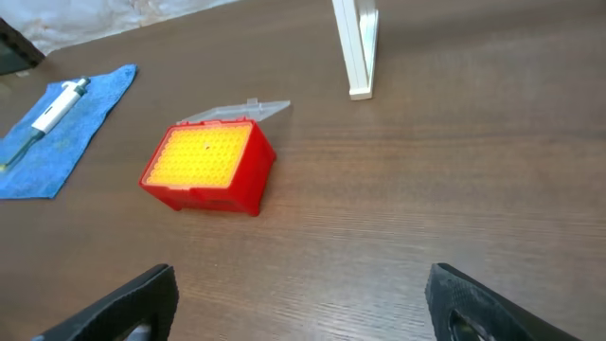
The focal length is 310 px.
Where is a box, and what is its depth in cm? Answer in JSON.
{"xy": [209, 169], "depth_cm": 31.2}
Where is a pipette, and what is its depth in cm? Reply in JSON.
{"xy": [52, 106], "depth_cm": 63.1}
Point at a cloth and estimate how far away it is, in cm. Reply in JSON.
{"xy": [80, 128], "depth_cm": 58.0}
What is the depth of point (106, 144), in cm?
52.3
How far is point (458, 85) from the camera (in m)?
0.338
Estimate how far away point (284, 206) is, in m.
0.328
